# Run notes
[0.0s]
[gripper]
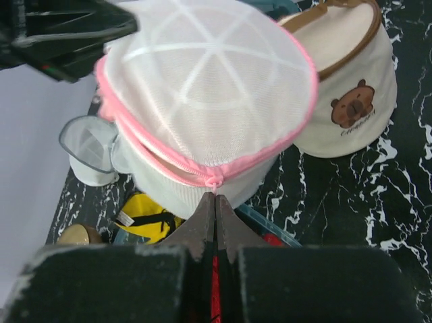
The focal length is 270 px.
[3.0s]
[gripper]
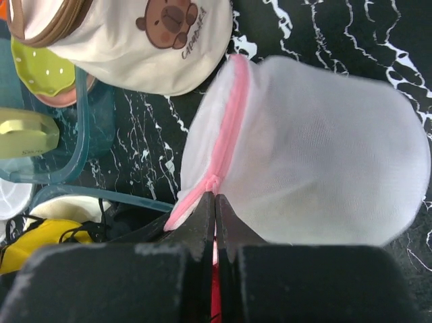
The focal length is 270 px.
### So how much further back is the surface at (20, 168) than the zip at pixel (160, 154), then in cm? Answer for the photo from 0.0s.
Around 61.9 cm.

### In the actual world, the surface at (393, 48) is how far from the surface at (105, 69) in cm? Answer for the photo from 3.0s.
Around 29.6 cm.

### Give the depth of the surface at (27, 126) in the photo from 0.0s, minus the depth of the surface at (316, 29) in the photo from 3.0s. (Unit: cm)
48.8 cm.

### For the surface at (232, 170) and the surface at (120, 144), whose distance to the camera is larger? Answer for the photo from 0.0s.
The surface at (120, 144).

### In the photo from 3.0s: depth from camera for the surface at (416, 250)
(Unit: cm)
Around 27.3 cm.

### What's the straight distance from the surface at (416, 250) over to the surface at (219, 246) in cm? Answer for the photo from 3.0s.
Around 29.1 cm.

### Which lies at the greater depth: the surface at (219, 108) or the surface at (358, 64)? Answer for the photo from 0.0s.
The surface at (358, 64).

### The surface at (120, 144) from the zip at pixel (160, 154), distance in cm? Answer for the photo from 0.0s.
Around 57.0 cm.

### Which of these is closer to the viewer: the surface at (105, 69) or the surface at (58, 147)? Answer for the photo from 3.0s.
The surface at (105, 69).

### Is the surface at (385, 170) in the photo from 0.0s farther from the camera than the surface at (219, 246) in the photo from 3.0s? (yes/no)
Yes.

